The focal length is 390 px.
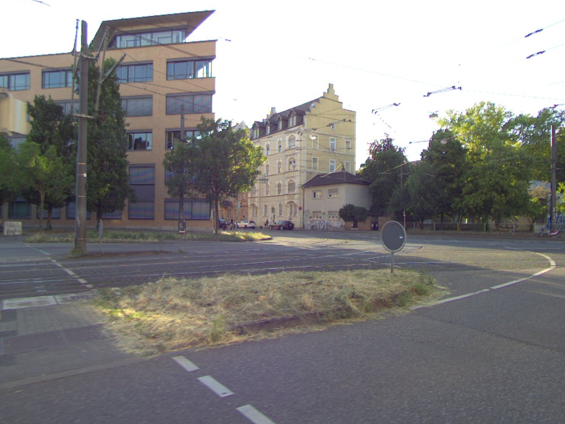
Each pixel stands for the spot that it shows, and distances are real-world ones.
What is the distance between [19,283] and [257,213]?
6360 centimetres

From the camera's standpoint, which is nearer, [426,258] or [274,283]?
[274,283]

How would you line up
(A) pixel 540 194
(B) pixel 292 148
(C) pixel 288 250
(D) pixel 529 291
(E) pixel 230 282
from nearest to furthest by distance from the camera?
(E) pixel 230 282, (D) pixel 529 291, (C) pixel 288 250, (A) pixel 540 194, (B) pixel 292 148

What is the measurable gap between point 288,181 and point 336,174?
925 centimetres

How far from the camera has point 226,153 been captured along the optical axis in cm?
2810

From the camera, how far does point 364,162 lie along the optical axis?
54535 millimetres

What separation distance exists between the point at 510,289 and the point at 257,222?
6379 centimetres

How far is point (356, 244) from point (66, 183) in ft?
65.6

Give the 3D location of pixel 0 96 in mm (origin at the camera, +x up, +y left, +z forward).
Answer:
(1221, 3109, 4031)

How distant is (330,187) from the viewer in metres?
56.6

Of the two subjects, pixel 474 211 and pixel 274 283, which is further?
pixel 474 211

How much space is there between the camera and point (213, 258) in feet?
39.5

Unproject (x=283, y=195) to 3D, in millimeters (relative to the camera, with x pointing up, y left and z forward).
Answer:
(2569, -108, 64097)

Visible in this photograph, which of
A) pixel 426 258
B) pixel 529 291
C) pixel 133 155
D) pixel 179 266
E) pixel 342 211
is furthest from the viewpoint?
pixel 342 211

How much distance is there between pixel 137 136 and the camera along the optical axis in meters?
44.6

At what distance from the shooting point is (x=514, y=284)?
8613 mm

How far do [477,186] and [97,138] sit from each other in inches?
1428

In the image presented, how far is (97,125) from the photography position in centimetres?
3106

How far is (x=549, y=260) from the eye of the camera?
44.0 ft

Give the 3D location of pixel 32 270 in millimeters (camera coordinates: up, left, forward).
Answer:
(-1376, 6148, 9016)

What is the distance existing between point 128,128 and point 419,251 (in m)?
33.9

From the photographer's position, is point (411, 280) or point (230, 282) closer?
point (230, 282)

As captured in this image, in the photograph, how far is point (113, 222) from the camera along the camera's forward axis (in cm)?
4000
